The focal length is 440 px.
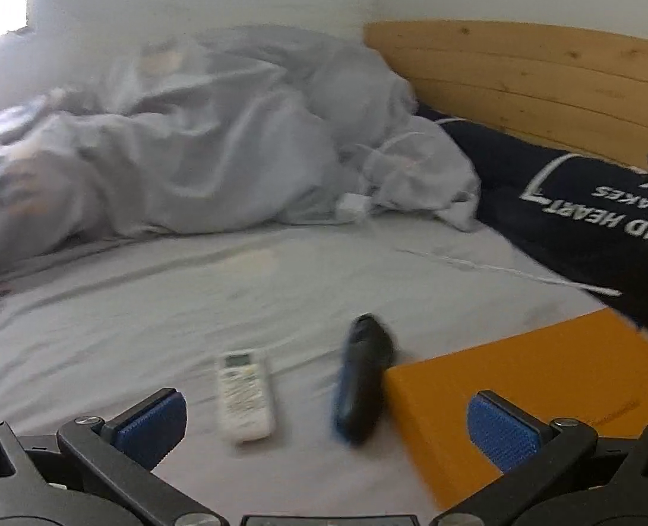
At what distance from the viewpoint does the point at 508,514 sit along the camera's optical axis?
60 millimetres

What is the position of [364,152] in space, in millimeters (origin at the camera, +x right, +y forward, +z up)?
(79, 850, 215)

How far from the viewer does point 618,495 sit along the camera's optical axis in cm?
5.6

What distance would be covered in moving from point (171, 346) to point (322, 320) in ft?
0.57

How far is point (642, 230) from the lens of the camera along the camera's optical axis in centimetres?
48.6

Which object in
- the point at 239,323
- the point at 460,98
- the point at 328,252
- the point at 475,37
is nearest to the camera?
the point at 239,323

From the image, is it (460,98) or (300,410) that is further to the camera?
(460,98)

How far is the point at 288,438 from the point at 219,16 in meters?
1.17

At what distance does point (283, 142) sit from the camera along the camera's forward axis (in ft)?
2.50

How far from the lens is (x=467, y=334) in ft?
1.57

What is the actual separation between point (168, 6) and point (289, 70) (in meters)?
0.45

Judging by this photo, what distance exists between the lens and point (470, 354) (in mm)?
369

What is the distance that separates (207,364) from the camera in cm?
44.2

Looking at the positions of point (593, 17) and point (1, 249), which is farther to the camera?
point (593, 17)

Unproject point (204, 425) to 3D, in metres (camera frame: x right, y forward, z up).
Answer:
(-0.107, 0.366, -0.143)

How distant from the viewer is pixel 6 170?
2.032ft

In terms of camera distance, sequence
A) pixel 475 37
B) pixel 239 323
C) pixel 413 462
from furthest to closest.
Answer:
pixel 475 37 → pixel 239 323 → pixel 413 462

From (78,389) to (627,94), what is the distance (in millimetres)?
1014

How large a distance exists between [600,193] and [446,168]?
0.30 m

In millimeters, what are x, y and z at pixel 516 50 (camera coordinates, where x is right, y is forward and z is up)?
(444, 890, 506)

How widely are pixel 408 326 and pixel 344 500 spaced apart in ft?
0.79

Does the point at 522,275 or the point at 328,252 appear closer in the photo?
the point at 522,275

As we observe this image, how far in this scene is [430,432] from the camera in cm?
30.0
